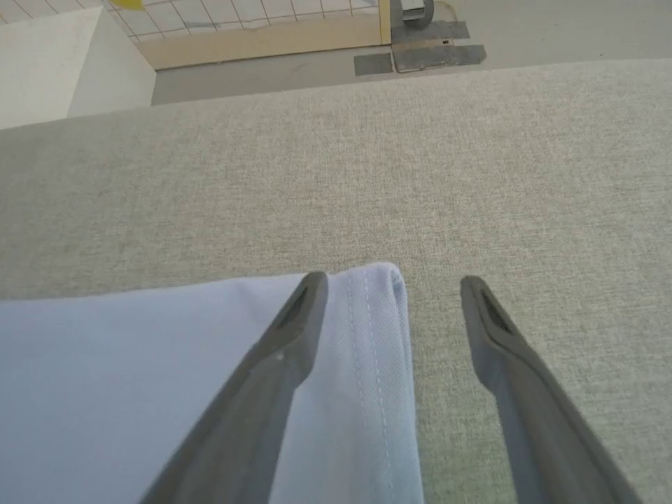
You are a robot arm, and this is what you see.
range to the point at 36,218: 18.0 cm
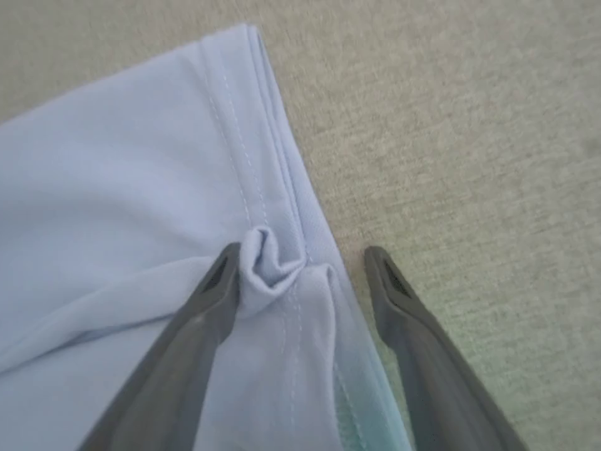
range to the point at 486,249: 9.7 cm
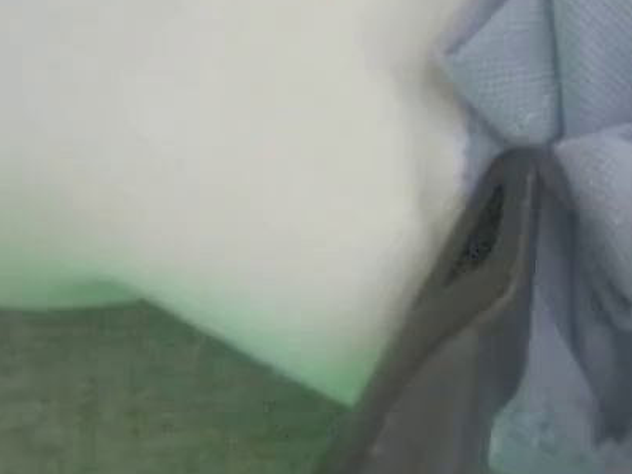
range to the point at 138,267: 9.3 cm
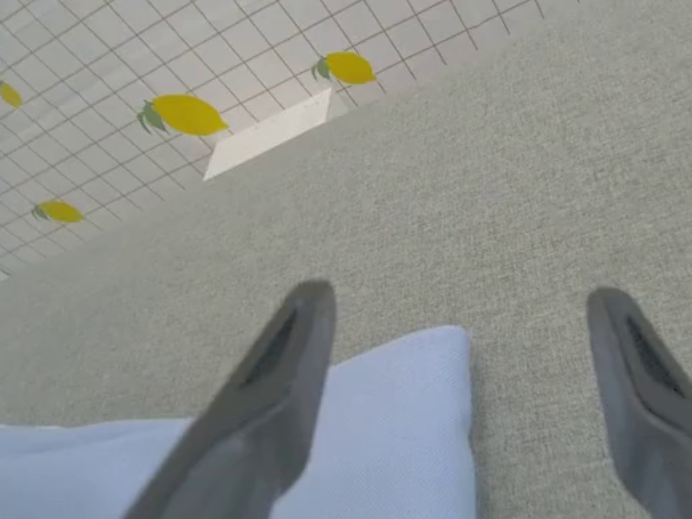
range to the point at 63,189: 117.8 cm
